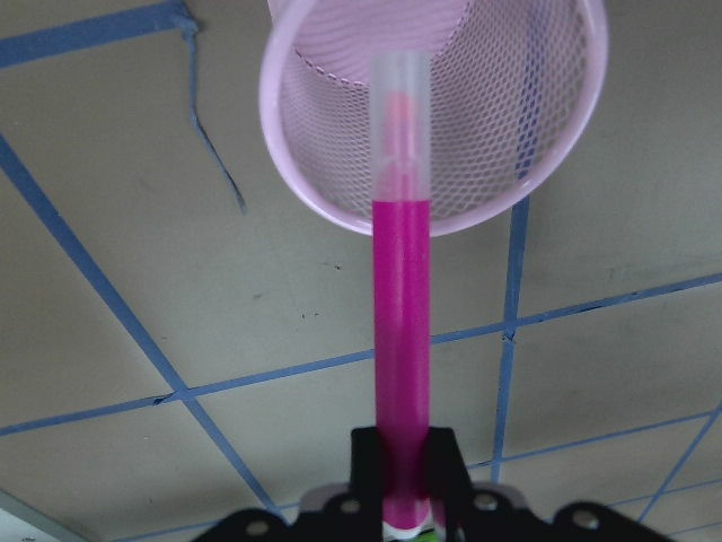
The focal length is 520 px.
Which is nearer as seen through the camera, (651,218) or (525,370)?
(651,218)

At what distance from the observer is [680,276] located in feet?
1.21

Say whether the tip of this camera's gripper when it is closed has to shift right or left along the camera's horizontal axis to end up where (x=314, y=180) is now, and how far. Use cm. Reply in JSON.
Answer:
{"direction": "left", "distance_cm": 2.6}

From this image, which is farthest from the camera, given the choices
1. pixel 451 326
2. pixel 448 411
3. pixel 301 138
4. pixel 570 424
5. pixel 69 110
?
pixel 570 424

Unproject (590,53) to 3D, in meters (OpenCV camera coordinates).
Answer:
(0.057, -0.055, 0.131)

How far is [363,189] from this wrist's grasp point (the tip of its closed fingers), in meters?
0.09

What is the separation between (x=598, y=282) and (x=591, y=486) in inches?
16.24

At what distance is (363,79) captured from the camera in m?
0.22

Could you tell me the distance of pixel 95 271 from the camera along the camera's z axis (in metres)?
0.28

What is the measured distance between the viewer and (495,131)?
175 millimetres

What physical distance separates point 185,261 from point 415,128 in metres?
0.20

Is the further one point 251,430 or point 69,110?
point 251,430

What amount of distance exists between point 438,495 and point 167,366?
27.6 centimetres

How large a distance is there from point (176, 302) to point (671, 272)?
1.086 ft

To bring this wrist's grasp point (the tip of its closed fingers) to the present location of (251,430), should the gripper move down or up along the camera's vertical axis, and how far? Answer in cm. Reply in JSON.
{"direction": "down", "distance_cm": 7.3}

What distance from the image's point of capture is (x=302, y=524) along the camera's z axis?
111 mm

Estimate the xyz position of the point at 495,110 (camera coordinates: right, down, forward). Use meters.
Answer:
(0.045, -0.055, 0.178)

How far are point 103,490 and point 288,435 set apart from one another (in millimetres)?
178

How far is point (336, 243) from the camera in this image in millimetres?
298

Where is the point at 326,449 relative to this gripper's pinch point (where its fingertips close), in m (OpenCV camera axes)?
(-0.045, 0.104, 0.316)

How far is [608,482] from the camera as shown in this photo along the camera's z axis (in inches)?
25.75

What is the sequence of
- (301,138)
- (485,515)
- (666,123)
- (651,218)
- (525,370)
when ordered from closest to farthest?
(485,515) → (301,138) → (666,123) → (651,218) → (525,370)

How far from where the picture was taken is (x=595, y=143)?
0.28 m

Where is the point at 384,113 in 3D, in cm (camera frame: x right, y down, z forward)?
(0.5, -3.8, 12.7)

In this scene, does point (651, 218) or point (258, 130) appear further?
point (651, 218)

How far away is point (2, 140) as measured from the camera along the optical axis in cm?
22.5

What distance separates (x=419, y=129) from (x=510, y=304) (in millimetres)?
258
